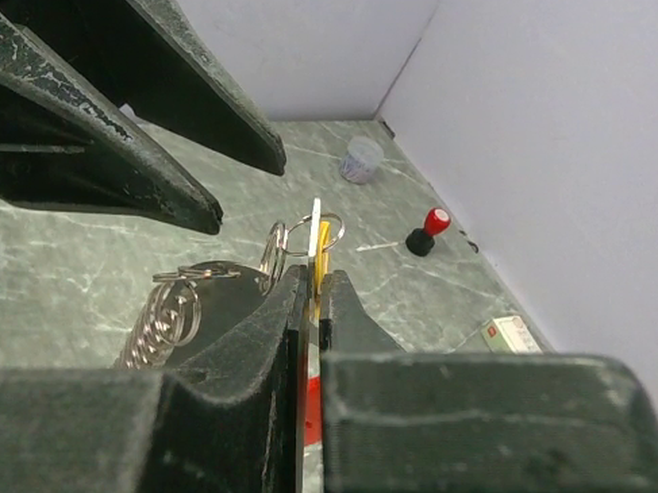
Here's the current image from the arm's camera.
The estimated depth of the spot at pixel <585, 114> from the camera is 28.0 in.
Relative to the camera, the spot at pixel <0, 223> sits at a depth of 22.7 in.
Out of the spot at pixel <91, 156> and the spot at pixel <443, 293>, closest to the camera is the spot at pixel <91, 156>.
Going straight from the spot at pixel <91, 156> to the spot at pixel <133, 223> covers 20.6 in.
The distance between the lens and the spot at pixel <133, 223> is 25.2 in.
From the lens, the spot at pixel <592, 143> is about 28.0 in away.
